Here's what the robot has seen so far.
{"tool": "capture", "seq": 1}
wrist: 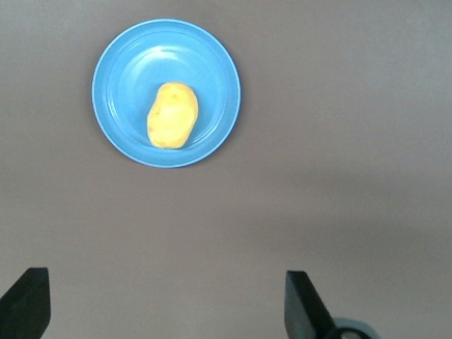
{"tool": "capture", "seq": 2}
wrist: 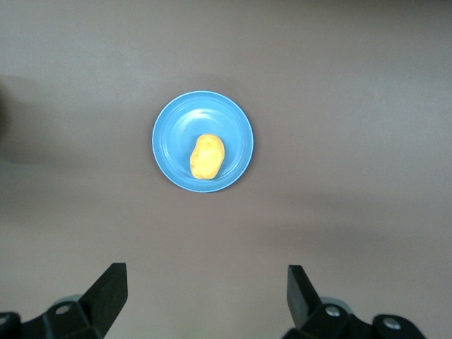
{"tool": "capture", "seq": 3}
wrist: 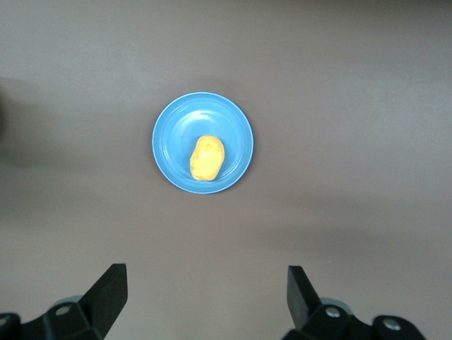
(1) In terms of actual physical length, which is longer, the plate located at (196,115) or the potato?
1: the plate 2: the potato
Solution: 1
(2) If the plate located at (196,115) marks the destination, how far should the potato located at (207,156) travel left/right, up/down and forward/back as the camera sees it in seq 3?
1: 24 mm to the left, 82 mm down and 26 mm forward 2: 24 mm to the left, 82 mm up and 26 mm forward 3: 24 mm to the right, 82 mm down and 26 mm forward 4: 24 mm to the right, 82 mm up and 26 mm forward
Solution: 2
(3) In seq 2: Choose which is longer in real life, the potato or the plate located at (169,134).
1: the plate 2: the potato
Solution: 1
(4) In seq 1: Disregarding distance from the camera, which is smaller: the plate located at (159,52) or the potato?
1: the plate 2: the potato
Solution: 2
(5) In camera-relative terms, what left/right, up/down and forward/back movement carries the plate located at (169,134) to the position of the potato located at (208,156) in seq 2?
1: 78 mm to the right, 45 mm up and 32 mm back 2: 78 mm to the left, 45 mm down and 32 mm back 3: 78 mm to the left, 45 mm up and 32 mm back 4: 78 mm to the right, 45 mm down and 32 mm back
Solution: 4
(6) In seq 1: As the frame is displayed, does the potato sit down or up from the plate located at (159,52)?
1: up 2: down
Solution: 2
